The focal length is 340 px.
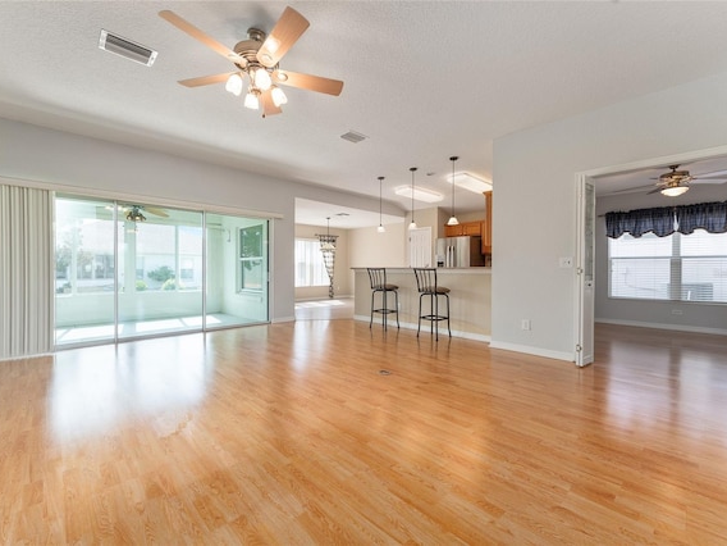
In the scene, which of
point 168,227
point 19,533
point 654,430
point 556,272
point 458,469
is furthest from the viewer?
point 168,227

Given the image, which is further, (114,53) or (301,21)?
(114,53)

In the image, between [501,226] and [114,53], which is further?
[501,226]

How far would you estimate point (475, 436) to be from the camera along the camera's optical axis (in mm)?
2274

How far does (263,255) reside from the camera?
667 centimetres

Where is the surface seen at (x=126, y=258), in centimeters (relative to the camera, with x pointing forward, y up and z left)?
(500, 22, 360)

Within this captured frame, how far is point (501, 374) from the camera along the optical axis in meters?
3.60

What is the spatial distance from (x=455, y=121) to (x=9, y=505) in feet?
15.7

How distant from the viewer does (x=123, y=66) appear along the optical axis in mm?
2918

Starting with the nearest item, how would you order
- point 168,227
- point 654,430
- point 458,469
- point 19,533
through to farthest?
point 19,533, point 458,469, point 654,430, point 168,227

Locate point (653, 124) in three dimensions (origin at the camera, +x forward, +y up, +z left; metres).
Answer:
(3.59, 1.50, -2.94)

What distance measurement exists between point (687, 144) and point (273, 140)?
4624 millimetres

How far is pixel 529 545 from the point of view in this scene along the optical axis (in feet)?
4.58

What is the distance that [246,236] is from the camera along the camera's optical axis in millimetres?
6578

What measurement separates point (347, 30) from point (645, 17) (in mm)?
2104

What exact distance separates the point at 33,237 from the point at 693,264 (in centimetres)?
1032

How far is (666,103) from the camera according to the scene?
11.6 feet

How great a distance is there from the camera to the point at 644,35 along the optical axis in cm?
268

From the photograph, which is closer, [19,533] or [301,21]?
[19,533]

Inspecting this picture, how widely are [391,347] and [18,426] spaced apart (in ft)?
12.2

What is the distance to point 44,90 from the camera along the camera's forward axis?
327cm

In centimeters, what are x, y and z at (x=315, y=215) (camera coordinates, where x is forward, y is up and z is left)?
(968, 162, 139)

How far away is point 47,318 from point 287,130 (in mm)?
3866
